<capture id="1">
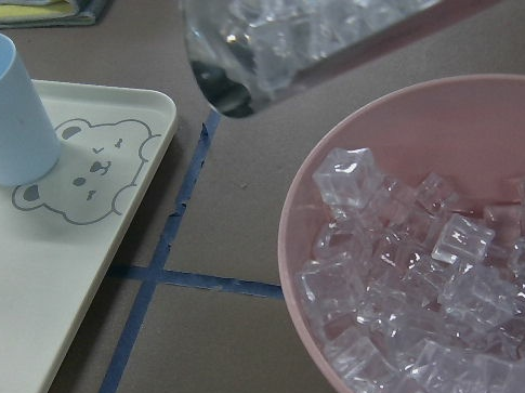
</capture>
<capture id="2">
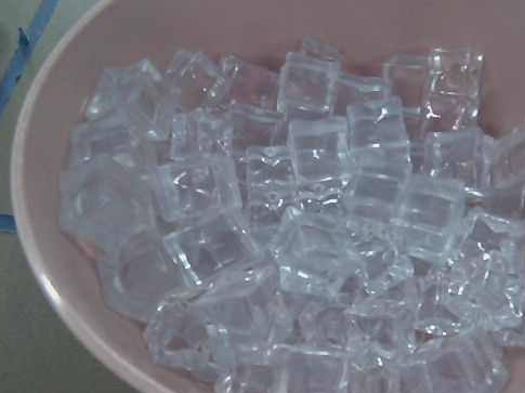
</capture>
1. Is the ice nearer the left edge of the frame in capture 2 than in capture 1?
yes
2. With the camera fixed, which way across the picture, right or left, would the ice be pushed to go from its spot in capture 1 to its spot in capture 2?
left
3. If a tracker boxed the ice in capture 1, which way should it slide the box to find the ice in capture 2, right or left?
left
